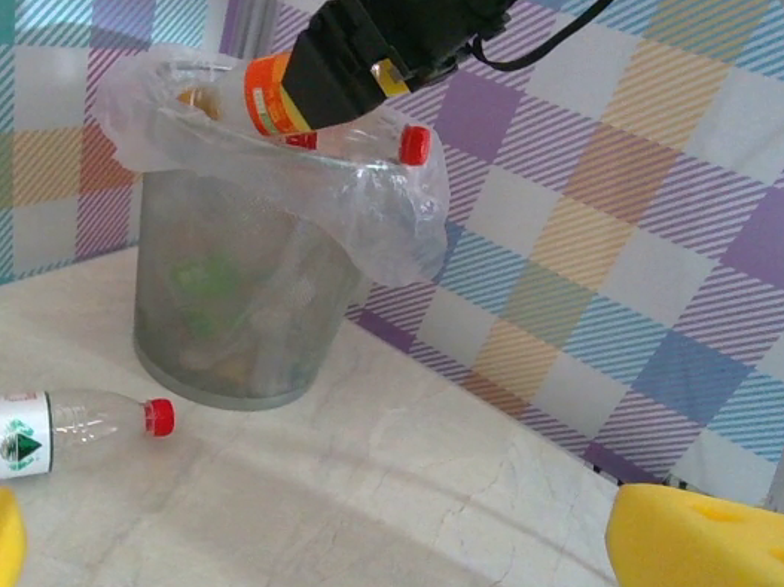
**Question:** From the camera's own point of view, is the red cap at [158, 410] toward its left or right?
**Answer:** left

**Question:** If the red cap at [158, 410] were slid left in the camera's view with the gripper held still, would the two get closer?
**Answer:** no

